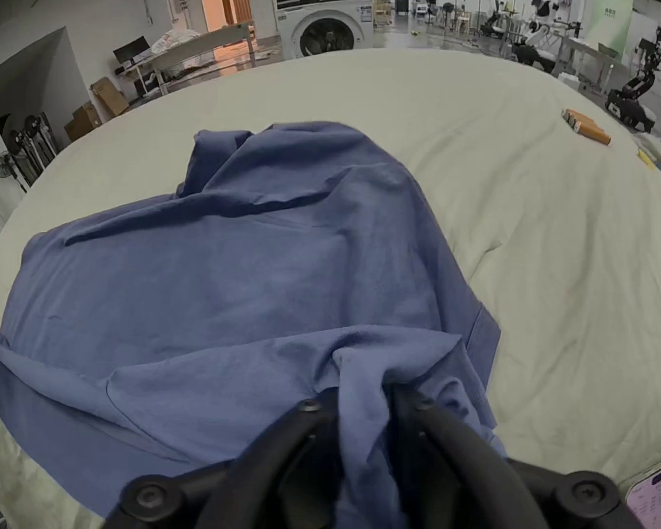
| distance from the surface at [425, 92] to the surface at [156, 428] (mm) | 537 |
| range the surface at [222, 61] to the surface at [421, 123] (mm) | 6371 |
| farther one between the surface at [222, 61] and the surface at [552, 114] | surface at [222, 61] |
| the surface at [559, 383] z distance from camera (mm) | 111 |
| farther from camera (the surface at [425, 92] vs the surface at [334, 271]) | surface at [425, 92] |
